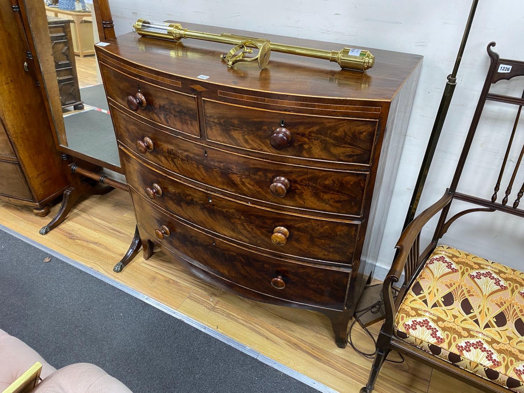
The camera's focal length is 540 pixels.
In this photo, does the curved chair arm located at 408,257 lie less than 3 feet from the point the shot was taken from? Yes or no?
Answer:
no
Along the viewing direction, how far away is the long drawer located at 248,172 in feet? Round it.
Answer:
6 feet
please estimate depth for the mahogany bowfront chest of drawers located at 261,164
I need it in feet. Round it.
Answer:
6 feet
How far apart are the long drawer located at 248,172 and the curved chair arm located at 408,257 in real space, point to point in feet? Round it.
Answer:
2 feet
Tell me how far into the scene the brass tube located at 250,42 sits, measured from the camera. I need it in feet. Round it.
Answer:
6 feet
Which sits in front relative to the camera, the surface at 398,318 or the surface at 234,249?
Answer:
the surface at 398,318
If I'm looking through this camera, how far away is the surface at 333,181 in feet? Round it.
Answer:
6 feet
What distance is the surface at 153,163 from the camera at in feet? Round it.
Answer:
7 feet
